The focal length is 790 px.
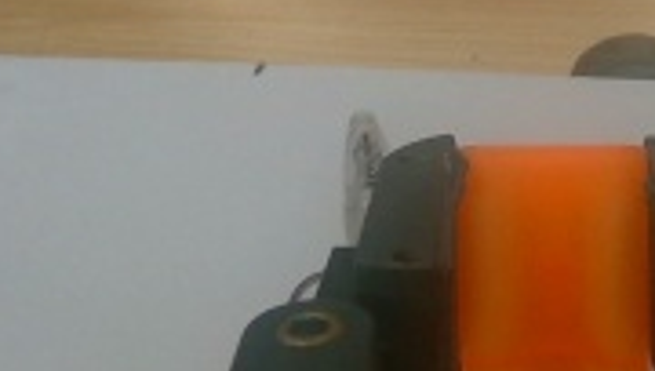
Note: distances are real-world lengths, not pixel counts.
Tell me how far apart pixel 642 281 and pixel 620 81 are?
21.2 centimetres

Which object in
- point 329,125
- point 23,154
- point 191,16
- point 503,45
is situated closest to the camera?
point 329,125

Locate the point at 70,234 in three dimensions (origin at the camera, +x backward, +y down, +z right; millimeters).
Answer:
(-329, 19, -96)

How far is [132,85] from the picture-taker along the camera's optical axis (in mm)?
366

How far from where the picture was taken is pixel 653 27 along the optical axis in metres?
0.319

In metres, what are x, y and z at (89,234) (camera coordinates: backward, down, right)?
(-0.326, 0.019, -0.088)

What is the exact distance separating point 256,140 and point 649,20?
172mm

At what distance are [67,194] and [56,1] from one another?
15.4 centimetres

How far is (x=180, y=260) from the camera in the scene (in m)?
0.305

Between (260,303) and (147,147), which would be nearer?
(260,303)

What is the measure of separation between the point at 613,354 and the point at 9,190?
1.005ft

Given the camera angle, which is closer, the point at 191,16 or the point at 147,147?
the point at 147,147

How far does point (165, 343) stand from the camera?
286 mm

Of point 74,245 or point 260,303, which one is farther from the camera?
point 74,245

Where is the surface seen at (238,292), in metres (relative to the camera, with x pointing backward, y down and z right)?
(-0.288, 0.038, -0.030)

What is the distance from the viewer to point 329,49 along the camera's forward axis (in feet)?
1.218

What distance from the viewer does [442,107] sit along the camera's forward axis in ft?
1.003

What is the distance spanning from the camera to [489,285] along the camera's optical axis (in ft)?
0.313

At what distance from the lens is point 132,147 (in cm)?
34.4

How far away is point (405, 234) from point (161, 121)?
10.90 inches

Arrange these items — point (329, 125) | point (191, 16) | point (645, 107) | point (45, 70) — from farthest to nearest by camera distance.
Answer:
point (191, 16) → point (45, 70) → point (329, 125) → point (645, 107)

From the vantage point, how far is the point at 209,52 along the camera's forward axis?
1.295ft

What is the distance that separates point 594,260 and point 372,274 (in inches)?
1.26
